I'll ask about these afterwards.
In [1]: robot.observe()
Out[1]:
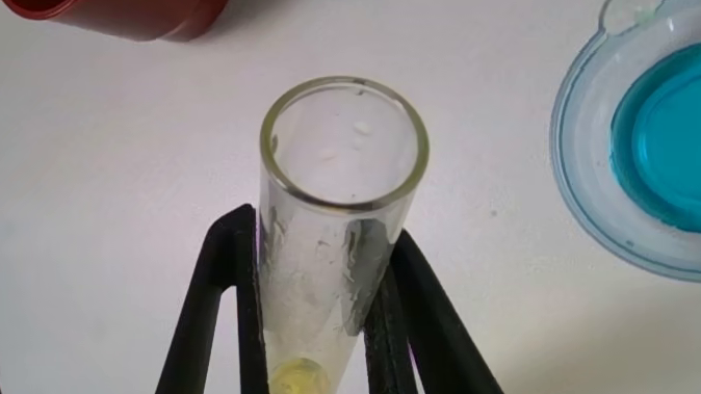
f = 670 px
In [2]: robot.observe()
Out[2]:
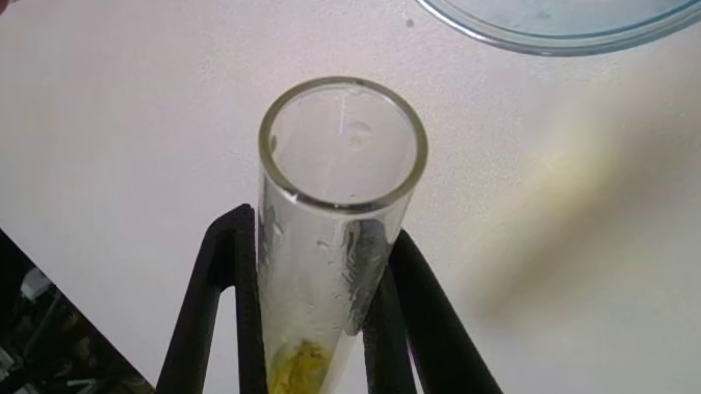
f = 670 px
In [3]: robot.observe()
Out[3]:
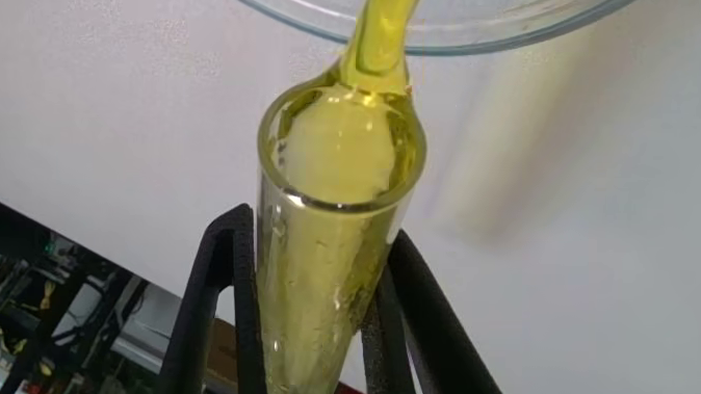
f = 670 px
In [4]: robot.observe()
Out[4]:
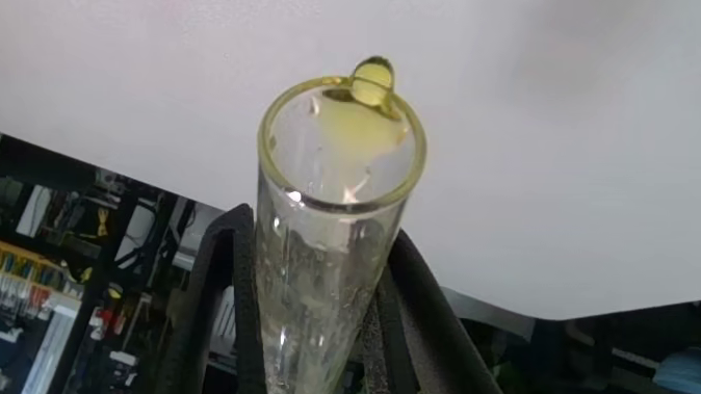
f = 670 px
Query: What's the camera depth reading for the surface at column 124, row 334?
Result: The distance from the camera to the surface at column 124, row 334 is 233.0 cm.
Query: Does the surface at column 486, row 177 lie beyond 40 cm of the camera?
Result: No
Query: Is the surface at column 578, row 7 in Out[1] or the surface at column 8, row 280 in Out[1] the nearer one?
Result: Of the surface at column 578, row 7 in Out[1] and the surface at column 8, row 280 in Out[1], the shallower in depth is the surface at column 578, row 7 in Out[1].
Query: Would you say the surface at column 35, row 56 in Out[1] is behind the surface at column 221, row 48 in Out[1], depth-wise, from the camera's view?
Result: Yes
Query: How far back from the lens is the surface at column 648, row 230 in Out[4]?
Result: Seen from the camera, the surface at column 648, row 230 in Out[4] lies at a depth of 27.6 cm.
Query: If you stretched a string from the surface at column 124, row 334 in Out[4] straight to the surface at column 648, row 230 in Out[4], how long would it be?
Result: In the real scene, the surface at column 124, row 334 in Out[4] and the surface at column 648, row 230 in Out[4] are separated by 231.0 cm, point to point.
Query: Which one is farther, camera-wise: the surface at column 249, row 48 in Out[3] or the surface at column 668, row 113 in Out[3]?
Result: Out of the surface at column 249, row 48 in Out[3] and the surface at column 668, row 113 in Out[3], the one further from the camera is the surface at column 249, row 48 in Out[3].
